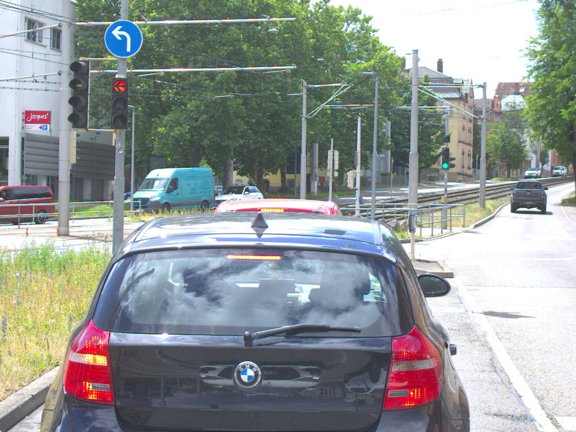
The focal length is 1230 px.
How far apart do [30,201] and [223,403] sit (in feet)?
176

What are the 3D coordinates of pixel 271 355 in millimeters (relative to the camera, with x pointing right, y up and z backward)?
(-58, -482, -4306)

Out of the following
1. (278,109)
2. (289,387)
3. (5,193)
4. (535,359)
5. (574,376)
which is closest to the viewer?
(289,387)

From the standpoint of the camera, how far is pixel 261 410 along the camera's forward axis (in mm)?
4320

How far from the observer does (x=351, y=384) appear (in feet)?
14.9

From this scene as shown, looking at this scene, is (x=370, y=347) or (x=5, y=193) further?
(x=5, y=193)

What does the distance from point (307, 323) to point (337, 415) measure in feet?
2.32

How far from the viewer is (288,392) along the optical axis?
4.41 m

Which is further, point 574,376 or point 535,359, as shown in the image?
point 535,359

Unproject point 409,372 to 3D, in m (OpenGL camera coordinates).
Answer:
(0.44, -0.57, -4.50)

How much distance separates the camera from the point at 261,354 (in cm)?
431

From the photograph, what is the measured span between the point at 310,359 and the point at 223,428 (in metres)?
0.40

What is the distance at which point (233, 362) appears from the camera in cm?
437

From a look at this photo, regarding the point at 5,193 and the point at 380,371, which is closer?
the point at 380,371

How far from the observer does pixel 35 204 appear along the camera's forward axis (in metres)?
48.9

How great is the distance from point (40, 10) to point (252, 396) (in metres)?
67.6

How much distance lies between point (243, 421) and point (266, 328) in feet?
1.69

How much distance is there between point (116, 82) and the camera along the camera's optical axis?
7306cm

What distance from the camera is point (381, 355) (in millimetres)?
4474

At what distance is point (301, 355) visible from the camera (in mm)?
4381

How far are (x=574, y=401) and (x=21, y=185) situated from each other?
49312 mm

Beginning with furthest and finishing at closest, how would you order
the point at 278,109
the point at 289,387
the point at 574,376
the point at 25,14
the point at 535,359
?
the point at 278,109 > the point at 25,14 > the point at 535,359 > the point at 574,376 > the point at 289,387

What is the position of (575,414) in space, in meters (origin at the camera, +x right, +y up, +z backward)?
(2.05, -1.41, -8.83)
